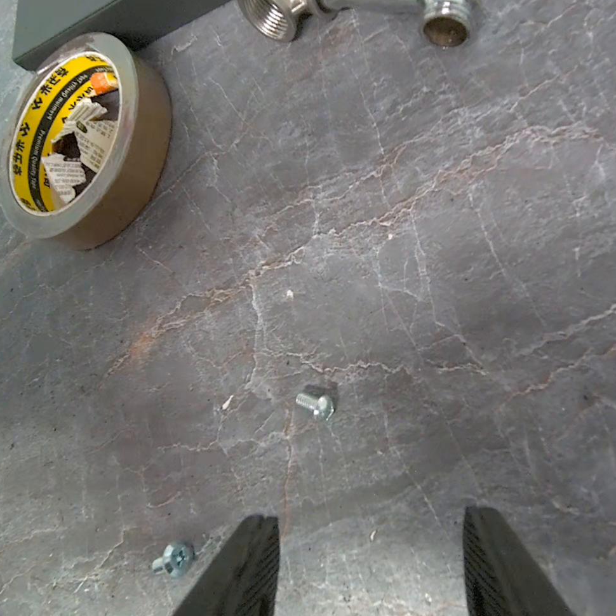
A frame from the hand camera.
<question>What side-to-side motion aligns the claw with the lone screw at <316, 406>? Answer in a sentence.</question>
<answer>Centering the tool tip on the lone screw at <316, 406> calls for a sideways translation of 20 mm to the left.</answer>
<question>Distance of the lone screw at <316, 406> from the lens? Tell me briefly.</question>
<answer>The lone screw at <316, 406> sits 152 mm from the camera.</answer>
